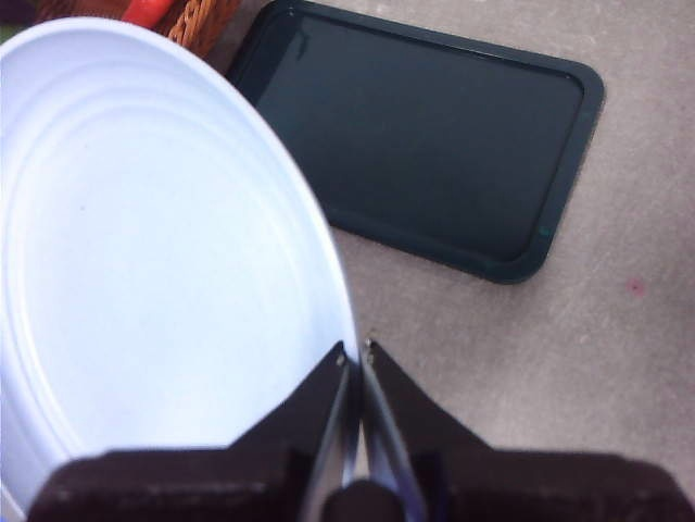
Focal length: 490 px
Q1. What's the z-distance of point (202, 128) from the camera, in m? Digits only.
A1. 0.147

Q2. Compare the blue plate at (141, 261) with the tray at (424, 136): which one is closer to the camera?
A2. blue plate

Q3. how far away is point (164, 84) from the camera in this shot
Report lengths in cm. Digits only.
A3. 14.6

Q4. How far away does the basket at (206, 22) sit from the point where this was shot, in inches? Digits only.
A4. 13.7

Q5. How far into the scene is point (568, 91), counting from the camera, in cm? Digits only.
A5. 33.7

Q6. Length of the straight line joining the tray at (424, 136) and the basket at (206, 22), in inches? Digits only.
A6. 6.8

